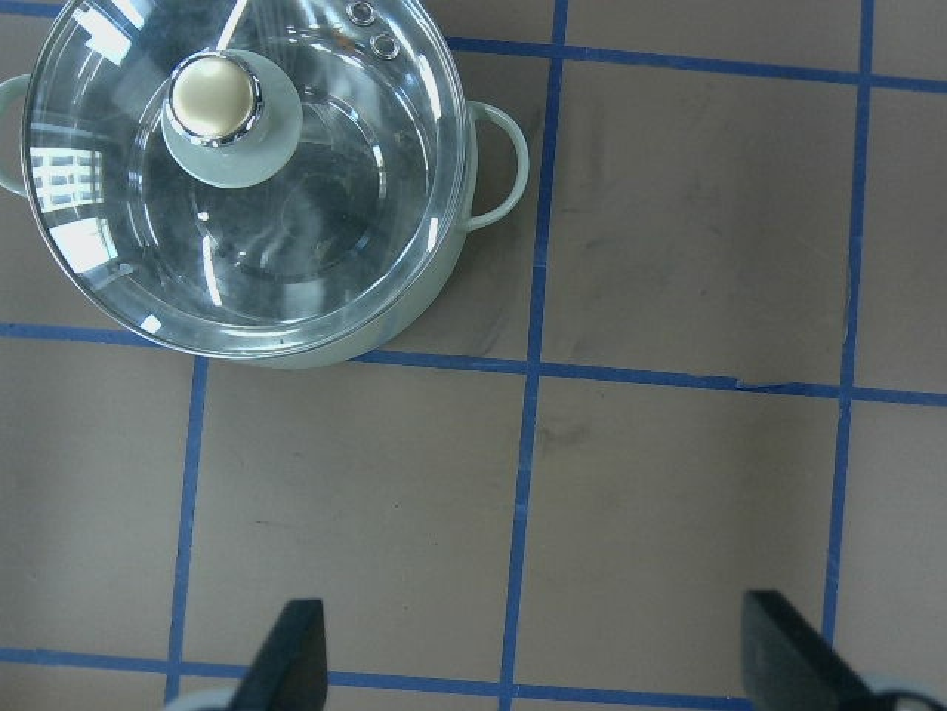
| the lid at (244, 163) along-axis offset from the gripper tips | 0.191 meters |
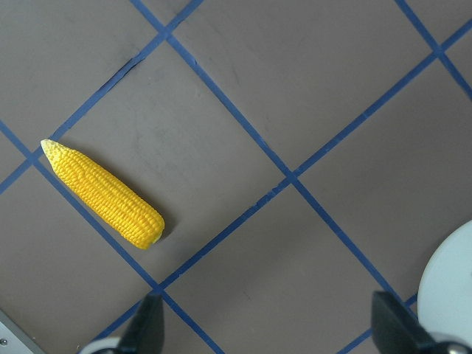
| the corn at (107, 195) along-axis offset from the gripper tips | 0.245 meters |
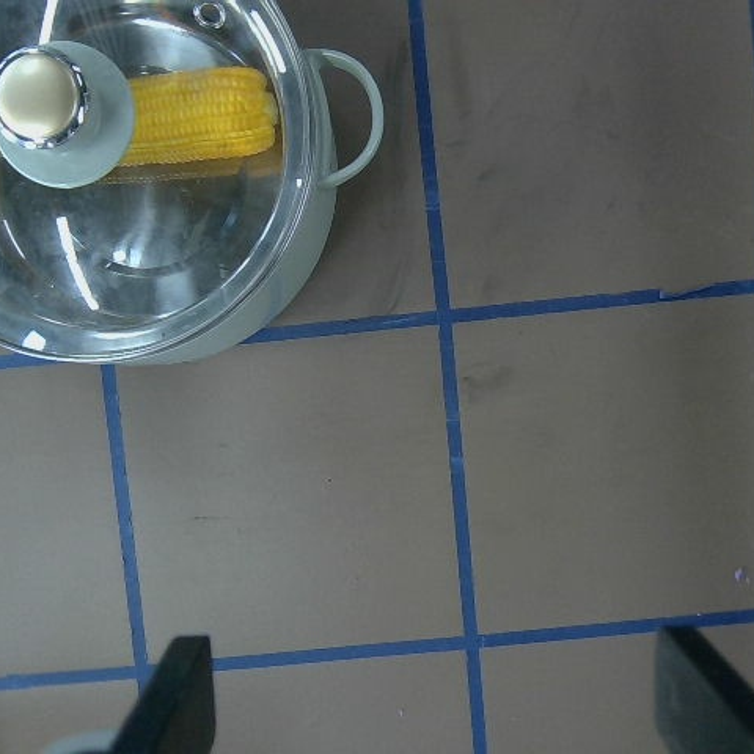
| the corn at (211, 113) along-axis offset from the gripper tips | 0.266 meters |
